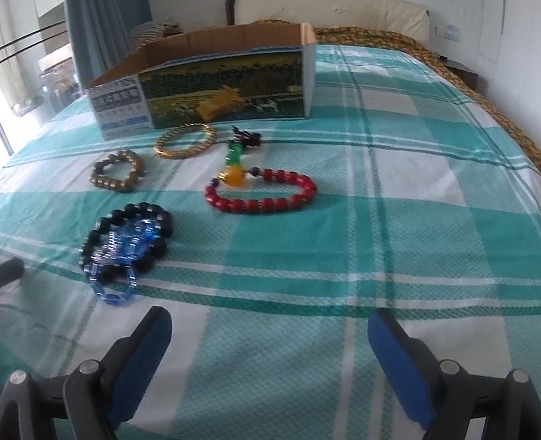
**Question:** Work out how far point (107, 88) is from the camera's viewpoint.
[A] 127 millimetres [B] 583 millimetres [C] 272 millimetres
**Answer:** C

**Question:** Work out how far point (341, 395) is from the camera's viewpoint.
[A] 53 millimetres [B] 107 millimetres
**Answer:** B

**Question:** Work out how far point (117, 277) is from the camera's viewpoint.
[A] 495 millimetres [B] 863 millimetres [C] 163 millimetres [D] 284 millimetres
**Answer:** C

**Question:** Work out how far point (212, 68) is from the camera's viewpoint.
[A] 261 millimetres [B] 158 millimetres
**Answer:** A

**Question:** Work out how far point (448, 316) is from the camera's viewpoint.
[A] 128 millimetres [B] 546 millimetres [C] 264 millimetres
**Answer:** A

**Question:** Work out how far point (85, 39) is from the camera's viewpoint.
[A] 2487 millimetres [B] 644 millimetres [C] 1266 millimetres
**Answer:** C

